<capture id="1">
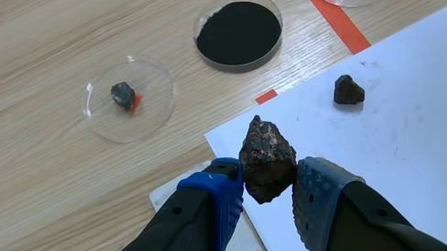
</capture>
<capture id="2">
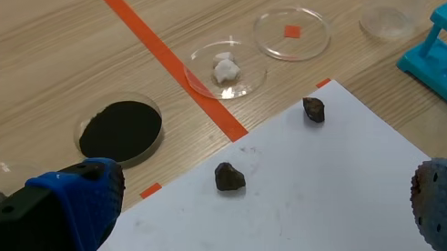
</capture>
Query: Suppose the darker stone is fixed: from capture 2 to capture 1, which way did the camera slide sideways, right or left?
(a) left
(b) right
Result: (a)
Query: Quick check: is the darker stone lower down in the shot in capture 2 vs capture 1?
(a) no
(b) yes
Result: (b)
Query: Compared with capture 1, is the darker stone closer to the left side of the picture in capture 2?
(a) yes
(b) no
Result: (a)
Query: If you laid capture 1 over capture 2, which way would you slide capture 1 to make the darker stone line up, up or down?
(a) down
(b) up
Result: (a)
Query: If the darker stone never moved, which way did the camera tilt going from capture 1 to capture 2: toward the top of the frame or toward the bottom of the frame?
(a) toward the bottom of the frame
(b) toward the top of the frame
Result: (b)
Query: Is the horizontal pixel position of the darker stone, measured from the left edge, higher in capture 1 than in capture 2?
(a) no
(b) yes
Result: (b)
